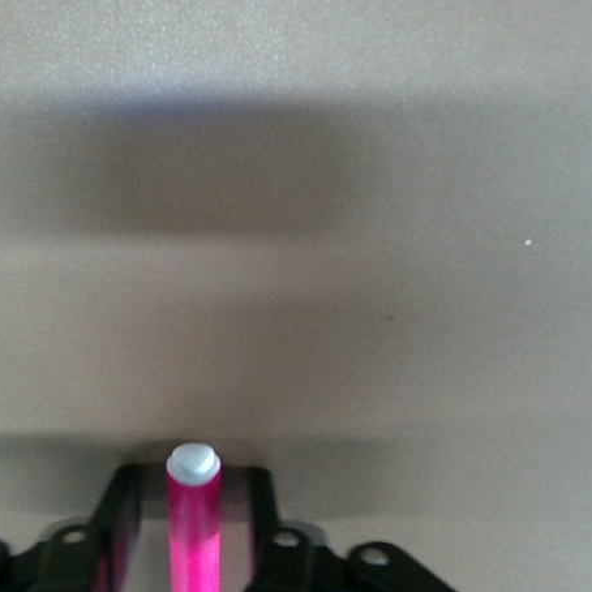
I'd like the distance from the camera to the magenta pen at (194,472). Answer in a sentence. It's about 5.6 inches away.
